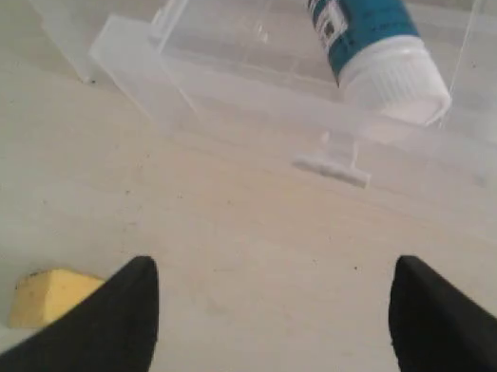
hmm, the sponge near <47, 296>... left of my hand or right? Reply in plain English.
With the gripper as reference, the sponge near <47, 296> sits to the left.
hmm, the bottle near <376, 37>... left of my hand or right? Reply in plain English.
With the gripper as reference, the bottle near <376, 37> sits to the right.
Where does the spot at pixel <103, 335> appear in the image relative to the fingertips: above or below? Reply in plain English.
In the image, the spot at pixel <103, 335> is below the fingertips.
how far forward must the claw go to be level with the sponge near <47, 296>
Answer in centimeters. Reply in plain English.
Along the tool axis, the sponge near <47, 296> sits beyond the tool tip by 15.5 cm.
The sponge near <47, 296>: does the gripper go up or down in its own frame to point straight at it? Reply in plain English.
For pointing at the sponge near <47, 296>, the required vertical shift in the gripper's frame is down.
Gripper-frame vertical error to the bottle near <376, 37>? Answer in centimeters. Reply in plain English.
For the arm to point straight at the bottle near <376, 37>, its up/down shift in the end effector's frame is 4.8 cm up.
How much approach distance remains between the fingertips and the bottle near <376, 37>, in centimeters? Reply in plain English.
The along-axis distance from the fingertips to the bottle near <376, 37> works out to 15.4 cm.
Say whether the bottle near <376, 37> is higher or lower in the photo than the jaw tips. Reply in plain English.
In the photo, the bottle near <376, 37> appears higher than the jaw tips.
